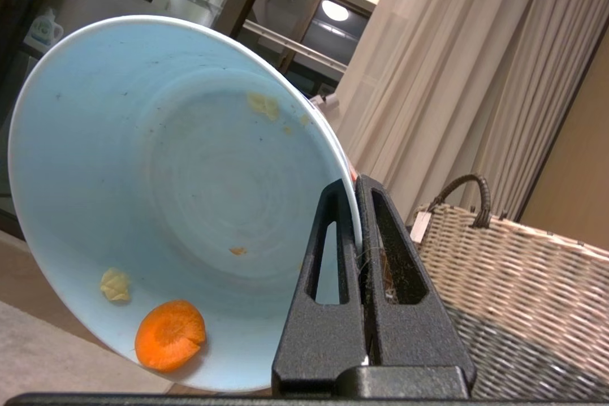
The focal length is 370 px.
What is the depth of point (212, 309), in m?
0.18
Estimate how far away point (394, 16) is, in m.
1.30
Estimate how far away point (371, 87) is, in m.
1.30
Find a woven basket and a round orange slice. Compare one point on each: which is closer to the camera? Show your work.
Woven basket: pixel (543, 293), depth: about 45.7 cm
Round orange slice: pixel (169, 335), depth: about 16.1 cm
Compare the depths: 16.1 < 45.7
Answer: round orange slice
